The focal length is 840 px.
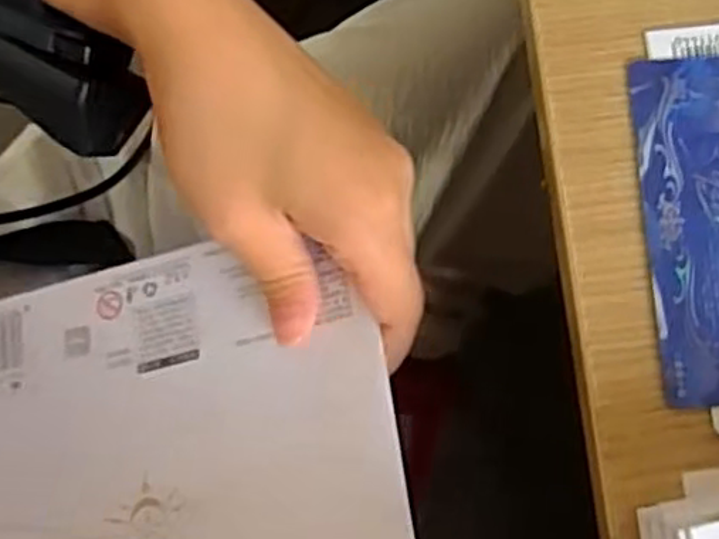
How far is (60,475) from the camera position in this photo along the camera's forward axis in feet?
1.020

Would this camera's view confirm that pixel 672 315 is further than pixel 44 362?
No

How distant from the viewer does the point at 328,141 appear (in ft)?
0.801

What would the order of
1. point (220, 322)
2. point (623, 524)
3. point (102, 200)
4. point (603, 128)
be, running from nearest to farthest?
point (623, 524), point (603, 128), point (220, 322), point (102, 200)

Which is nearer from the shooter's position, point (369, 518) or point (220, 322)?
point (369, 518)

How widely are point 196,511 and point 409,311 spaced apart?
0.305 ft

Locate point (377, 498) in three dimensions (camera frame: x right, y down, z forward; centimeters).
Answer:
(0.7, 6.8, 26.5)

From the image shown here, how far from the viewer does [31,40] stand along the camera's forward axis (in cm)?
29.7

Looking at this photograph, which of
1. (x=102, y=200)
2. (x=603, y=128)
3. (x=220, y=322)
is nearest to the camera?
(x=603, y=128)

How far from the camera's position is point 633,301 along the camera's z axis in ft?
0.795

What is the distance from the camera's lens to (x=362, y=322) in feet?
0.897

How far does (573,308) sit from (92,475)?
0.170 meters

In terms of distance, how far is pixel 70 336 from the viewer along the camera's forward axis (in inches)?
12.62

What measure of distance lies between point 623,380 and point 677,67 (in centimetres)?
10.1

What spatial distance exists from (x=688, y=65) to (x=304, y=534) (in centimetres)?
18.9

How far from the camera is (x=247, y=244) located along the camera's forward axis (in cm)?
26.5

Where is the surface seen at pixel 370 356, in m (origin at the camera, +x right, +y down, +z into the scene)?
(0.005, 0.027, 0.273)

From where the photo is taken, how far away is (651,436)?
234mm

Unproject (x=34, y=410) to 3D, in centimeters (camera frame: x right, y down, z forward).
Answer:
(-10.9, 4.7, 32.1)

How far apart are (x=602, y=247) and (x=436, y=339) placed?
55.6 centimetres

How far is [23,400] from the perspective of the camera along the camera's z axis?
323 mm

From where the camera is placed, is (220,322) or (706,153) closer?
(706,153)

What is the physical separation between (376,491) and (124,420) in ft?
0.308
